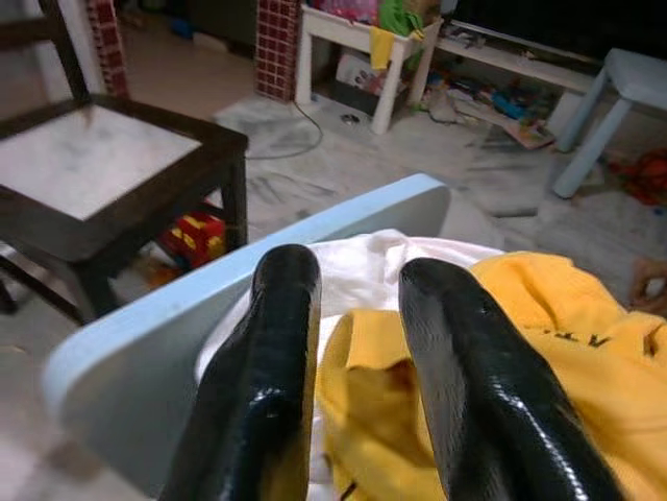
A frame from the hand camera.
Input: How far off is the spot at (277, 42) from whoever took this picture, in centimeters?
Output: Roughly 164.9 centimeters.
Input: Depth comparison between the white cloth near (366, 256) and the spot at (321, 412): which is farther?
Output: The white cloth near (366, 256) is farther.
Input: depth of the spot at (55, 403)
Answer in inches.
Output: 9.5 inches from the camera.
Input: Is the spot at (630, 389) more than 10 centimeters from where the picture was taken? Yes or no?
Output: yes
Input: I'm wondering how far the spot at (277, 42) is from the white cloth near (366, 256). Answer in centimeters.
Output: Around 157.7 centimeters, point to point.
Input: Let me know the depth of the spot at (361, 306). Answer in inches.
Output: The camera is 12.0 inches from the spot at (361, 306).
